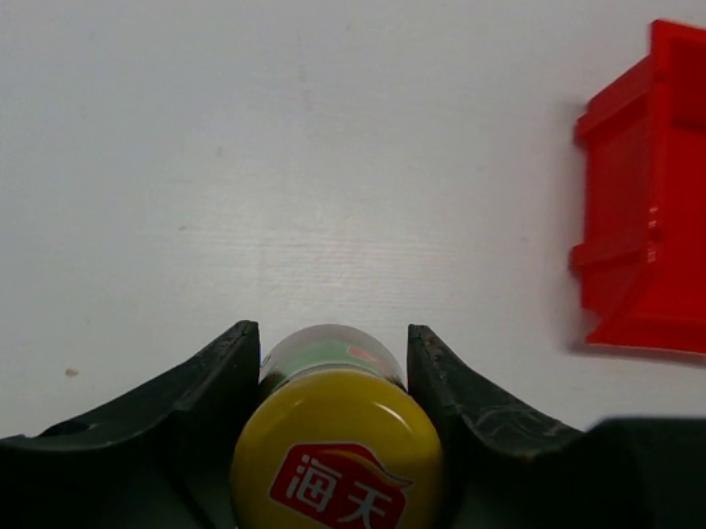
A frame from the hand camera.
Query: What's the distance between point (612, 44) and point (155, 183)? Answer in millimeters.
Result: 328mm
Query: I want to know how far point (155, 183) is from the camera. Answer in millimeters.
Result: 309mm
Query: depth check: point (612, 44) beyond point (278, 205)?
Result: yes
Query: How much farther from the viewer is point (289, 76) than point (443, 462)? Answer in millimeters.
Result: 249mm
Query: what is distance between point (289, 76) and point (443, 462)
Answer in millimeters.
Result: 297mm
